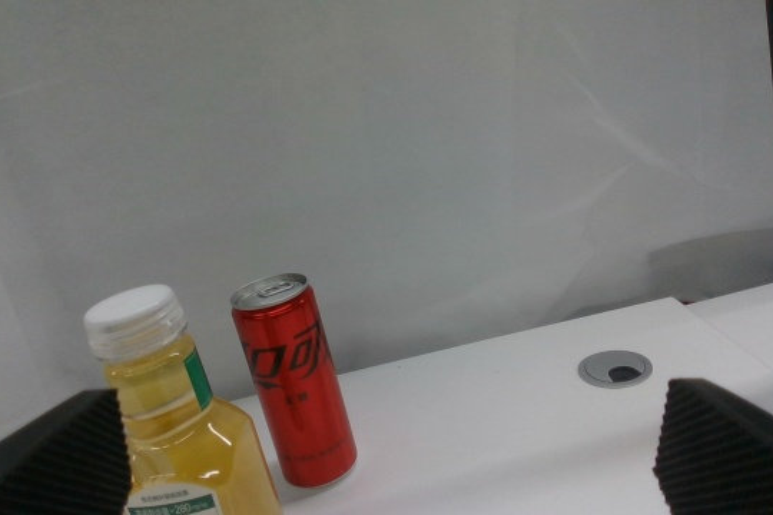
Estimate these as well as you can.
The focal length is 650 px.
(1) Give me the longest visible dimension of the can located at (295,378). Measure in centimeters.
Solution: 15.3
(2) To pick up the can located at (295,378), how wide is it across (centimeters)?
Solution: 5.3
(3) Tell me the distance between the camera and the yellow bottle located at (183,431). Measure in centimeters.
Solution: 29.0
